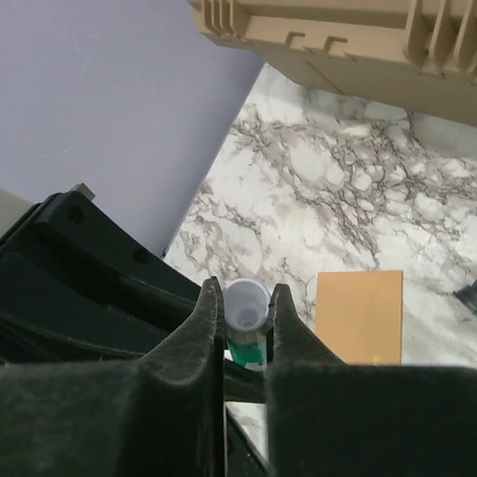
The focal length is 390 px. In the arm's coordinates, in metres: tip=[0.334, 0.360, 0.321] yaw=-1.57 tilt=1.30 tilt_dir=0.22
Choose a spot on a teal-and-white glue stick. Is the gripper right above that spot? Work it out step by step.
Teal-and-white glue stick: pixel (246, 297)
Spot straight below the gripper: (470, 344)
Offset right in the image: about 0.007 m (measured parallel to the ground, though from here the point appears left of the landing spot)
Offset up in the image: about -0.005 m (measured parallel to the ground, though from here the point appears above the landing spot)
Image right, in the arm's axes = (cos(yaw), sin(yaw)) = (cos(-1.57), sin(-1.57)) = (0.001, -1.000)
Image up, in the arm's axes = (-sin(yaw), cos(yaw)) = (1.000, 0.001)
Move = offset right * image right + offset up * image up = 0.007 * (0.001, -1.000) + (-0.005) * (1.000, 0.001) = (-0.005, -0.007) m
New position = tip + move = (0.334, 0.360) + (-0.005, -0.007) = (0.329, 0.353) m
Length of the move = sqrt((-0.005)^2 + (-0.007)^2) = 0.009 m
Lined up (within 0.02 m)? 0.009 < 0.02, so yes
